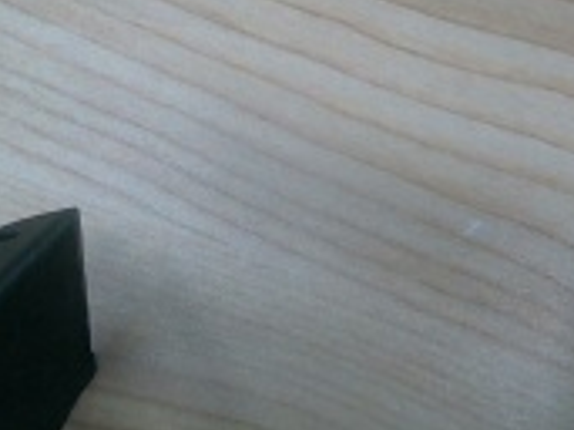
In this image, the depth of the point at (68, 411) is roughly nine centimetres.
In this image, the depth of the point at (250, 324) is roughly eleven centimetres.
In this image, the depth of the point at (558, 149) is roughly twelve centimetres.
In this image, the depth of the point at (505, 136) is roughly twelve centimetres.
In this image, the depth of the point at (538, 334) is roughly ten centimetres.
